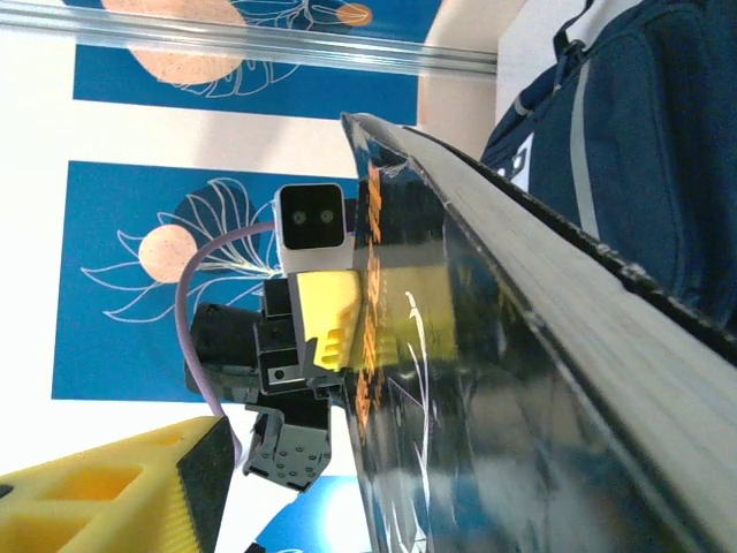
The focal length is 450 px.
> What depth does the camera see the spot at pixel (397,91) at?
33.4 inches.
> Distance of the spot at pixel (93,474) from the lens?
2.8 inches.
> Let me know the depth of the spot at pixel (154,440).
3.1 inches.
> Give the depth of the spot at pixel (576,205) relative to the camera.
13.2 inches.
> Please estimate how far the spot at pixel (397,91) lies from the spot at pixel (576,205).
23.6 inches.
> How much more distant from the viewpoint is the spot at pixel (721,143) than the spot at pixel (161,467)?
7.5 inches.
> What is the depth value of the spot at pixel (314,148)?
32.5 inches.
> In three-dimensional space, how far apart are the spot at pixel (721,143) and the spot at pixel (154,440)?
12.6 inches.
